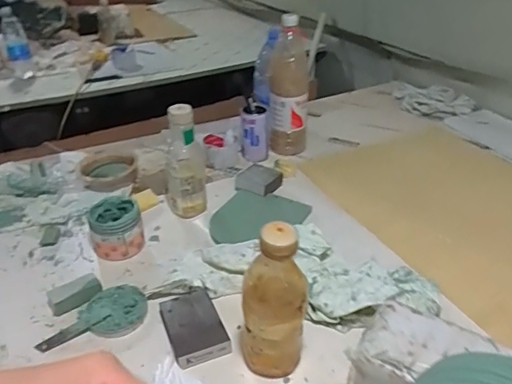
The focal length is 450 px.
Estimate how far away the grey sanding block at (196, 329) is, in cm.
59.3
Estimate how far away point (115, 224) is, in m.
0.700
